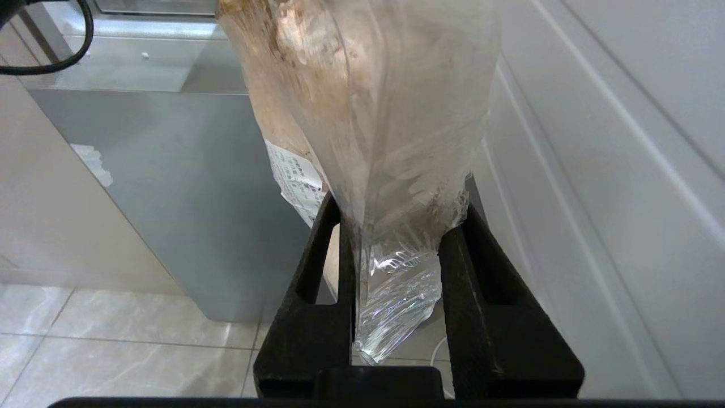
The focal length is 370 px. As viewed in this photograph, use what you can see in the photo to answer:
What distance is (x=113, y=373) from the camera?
981mm

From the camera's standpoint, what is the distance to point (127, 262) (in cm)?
100.0

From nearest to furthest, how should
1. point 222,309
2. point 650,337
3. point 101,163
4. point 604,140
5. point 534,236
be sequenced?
point 650,337, point 604,140, point 534,236, point 101,163, point 222,309

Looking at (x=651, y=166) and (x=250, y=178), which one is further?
(x=250, y=178)

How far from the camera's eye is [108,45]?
0.51 m

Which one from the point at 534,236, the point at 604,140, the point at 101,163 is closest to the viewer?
the point at 604,140

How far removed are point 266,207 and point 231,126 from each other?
7.11 inches

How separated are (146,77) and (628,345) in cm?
60.3

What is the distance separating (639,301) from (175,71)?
58.7 centimetres

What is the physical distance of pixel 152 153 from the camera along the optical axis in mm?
577

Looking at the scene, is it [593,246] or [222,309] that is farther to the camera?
[222,309]

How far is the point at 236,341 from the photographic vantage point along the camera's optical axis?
1.05 meters

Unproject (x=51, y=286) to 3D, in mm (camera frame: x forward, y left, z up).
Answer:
(1125, 972, -253)

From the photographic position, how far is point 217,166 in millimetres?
594

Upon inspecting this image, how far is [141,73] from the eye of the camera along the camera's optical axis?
0.52m

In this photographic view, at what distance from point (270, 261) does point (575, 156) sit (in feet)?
2.32

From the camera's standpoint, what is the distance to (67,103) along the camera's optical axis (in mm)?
512

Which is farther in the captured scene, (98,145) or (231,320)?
(231,320)

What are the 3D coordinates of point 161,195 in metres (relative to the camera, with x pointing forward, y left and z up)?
(0.653, 0.364, 0.018)

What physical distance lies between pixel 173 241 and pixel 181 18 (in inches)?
17.66

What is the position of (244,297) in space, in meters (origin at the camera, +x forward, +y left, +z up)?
(0.958, 0.316, -0.243)

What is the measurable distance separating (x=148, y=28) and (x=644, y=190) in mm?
595

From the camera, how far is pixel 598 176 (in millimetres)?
184
